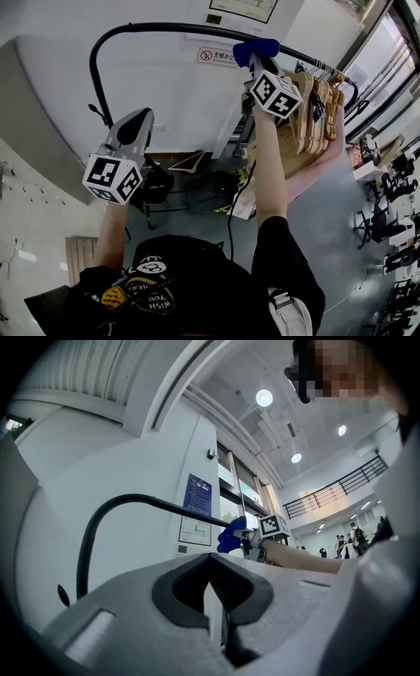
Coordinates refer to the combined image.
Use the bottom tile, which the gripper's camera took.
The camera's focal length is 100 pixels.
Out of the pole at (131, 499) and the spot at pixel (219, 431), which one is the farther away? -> It's the spot at pixel (219, 431).
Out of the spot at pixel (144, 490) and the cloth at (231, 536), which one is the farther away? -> It's the spot at pixel (144, 490).
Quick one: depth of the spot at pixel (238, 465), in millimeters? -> Estimated at 3405 millimeters.
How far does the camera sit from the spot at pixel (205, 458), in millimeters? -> That's 1310 millimeters.
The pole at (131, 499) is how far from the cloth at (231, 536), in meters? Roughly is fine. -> roughly 0.36 meters
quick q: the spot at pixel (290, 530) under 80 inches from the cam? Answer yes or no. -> no
